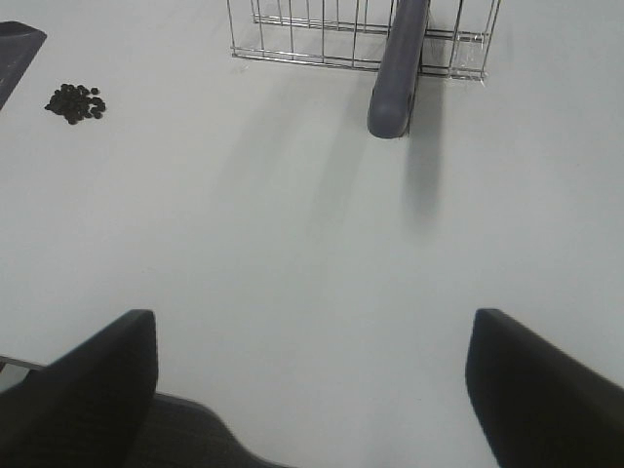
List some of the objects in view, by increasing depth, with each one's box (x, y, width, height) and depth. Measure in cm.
dark gray handle: [368, 0, 61, 138], 32.2 cm
dark gray dustpan: [0, 21, 47, 88], 60.9 cm
metal wire basket: [227, 0, 274, 81], 61.8 cm

